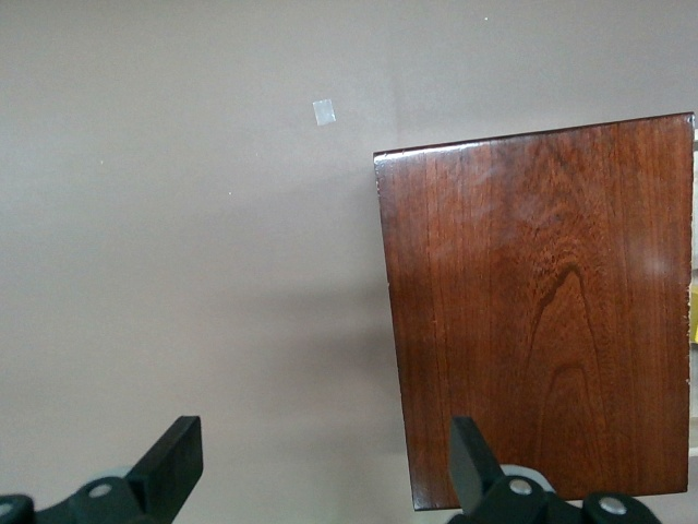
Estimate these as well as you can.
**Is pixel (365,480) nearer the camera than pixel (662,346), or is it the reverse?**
pixel (662,346)

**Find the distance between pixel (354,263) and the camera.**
about 0.581 m

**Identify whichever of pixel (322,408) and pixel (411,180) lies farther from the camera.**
pixel (322,408)

